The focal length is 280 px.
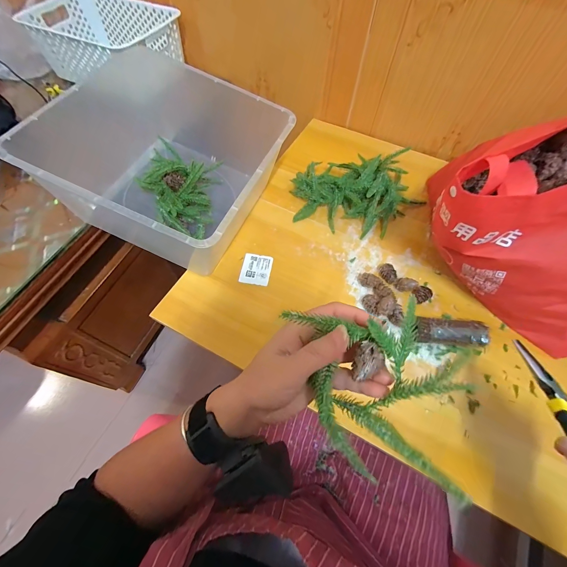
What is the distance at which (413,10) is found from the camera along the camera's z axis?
0.481 m

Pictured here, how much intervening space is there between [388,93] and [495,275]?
0.449 meters

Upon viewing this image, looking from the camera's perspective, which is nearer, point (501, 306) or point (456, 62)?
point (501, 306)

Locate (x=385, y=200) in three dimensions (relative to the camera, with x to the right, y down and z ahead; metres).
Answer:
(0.185, -0.150, 0.509)

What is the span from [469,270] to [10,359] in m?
1.357

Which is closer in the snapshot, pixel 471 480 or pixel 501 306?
pixel 471 480

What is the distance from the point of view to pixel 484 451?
13.84 inches

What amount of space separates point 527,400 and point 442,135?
52.8 centimetres

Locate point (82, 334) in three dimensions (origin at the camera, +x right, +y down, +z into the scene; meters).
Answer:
(-0.434, 0.110, 0.585)

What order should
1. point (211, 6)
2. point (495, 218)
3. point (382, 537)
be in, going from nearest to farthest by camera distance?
1. point (495, 218)
2. point (382, 537)
3. point (211, 6)

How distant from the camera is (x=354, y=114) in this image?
656 millimetres

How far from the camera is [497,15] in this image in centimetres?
44.4

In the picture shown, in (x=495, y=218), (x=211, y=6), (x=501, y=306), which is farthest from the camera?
(x=211, y=6)

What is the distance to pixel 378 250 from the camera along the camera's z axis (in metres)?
0.495

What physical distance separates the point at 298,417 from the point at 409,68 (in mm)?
663

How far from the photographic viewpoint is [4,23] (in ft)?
2.027

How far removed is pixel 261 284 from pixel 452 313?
0.308 metres

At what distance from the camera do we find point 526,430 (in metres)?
0.357

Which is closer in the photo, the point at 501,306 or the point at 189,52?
the point at 501,306

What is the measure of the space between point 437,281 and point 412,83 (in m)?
0.401

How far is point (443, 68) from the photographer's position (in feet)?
1.715

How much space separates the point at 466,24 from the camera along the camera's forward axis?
0.466 metres

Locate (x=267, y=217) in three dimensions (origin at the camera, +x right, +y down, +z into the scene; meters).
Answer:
(-0.031, -0.124, 0.525)
